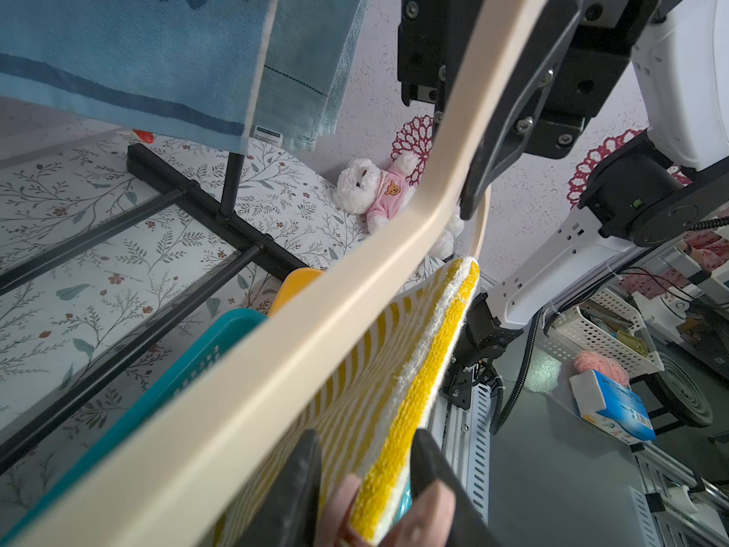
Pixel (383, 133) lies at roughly 72.4 cm from the camera.
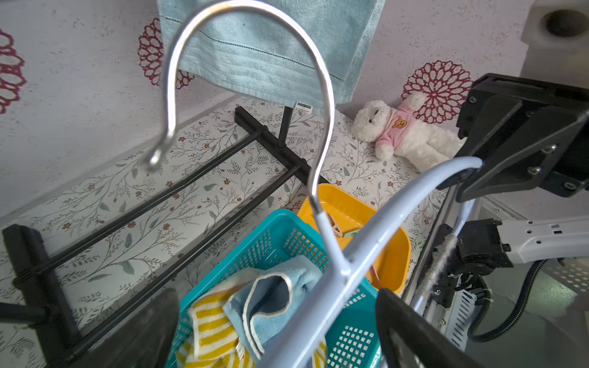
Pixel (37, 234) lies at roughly 40.9 cm from the camera.
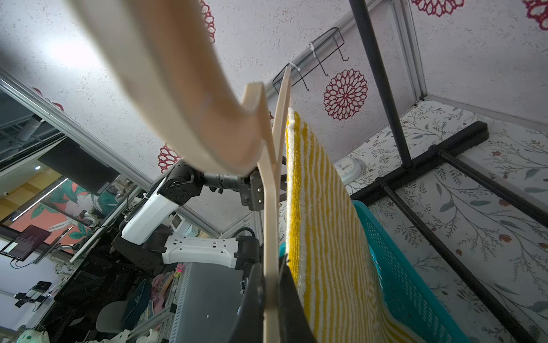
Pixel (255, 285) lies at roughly 7.8 cm from the camera.
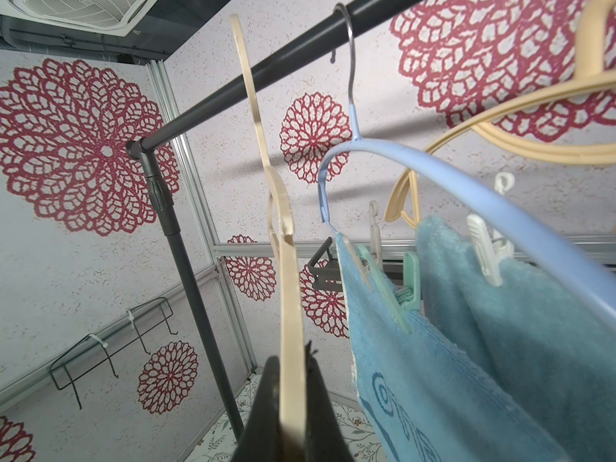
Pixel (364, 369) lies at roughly 37.1 cm from the camera.
